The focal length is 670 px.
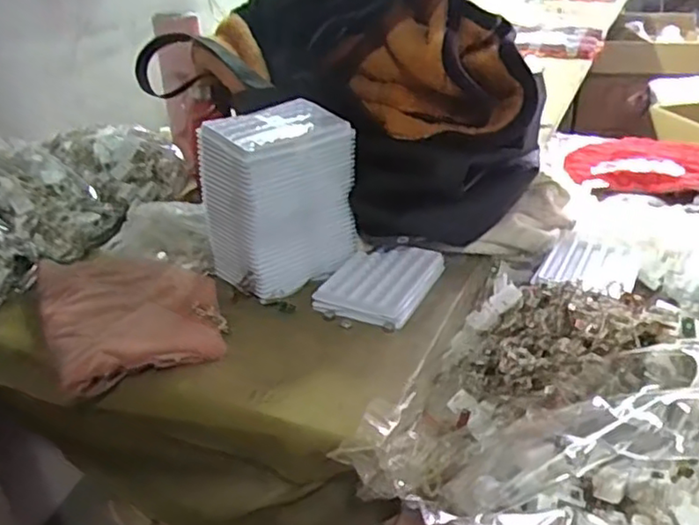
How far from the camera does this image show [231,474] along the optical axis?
22.37 inches

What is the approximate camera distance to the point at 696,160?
106.4cm

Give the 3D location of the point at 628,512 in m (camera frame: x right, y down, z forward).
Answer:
(0.186, 0.167, 0.449)

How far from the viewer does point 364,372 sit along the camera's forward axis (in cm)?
53.9

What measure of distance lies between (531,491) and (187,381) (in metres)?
0.282

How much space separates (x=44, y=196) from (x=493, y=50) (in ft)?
1.691

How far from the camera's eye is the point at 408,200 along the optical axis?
2.253 ft

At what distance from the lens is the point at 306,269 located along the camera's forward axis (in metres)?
0.670

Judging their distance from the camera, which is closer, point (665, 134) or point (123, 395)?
point (123, 395)

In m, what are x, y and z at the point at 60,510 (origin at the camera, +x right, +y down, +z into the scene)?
(-0.468, 0.401, 1.084)

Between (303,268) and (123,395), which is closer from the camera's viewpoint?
(123,395)

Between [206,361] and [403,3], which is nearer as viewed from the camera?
[206,361]

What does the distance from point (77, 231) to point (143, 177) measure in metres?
0.119

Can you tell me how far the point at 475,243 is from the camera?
0.713 metres

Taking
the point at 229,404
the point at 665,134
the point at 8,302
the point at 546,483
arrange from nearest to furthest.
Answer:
the point at 546,483 → the point at 229,404 → the point at 8,302 → the point at 665,134

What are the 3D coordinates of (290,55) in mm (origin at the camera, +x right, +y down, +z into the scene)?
(-66, -235, 758)

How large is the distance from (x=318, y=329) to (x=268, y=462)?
0.433 feet

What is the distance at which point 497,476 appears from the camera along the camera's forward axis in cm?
46.9

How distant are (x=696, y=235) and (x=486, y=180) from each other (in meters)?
0.292

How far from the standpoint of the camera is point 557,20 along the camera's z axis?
204.1cm

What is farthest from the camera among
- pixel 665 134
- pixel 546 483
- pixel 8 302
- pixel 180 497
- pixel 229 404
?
pixel 665 134

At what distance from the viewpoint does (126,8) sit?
3.426 ft
